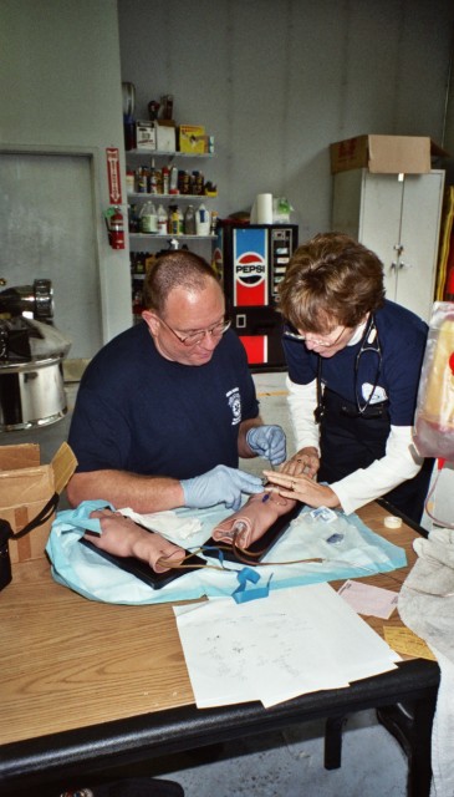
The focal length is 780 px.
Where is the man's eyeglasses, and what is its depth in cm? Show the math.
Position in the image: (199, 333)
Opposite edges: (174, 335), (228, 328)
Span in the image = sqrt((228 - 174)**2 + (335 - 328)**2) = 54 px
True span ~ 13.4 cm
Distance = focal length * true span / span in the image = 780 * 13.4 / 54 = 193.6 cm
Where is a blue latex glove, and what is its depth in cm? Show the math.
Position in the image: (219, 487)
Opposite edges: (183, 492), (261, 481)
Span in the image = sqrt((261 - 183)**2 + (492 - 481)**2) = 79 px
True span ~ 18.4 cm
Distance = focal length * true span / span in the image = 780 * 18.4 / 79 = 181.7 cm
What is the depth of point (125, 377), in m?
1.961
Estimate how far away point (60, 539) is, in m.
1.593
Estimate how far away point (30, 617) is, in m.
1.474
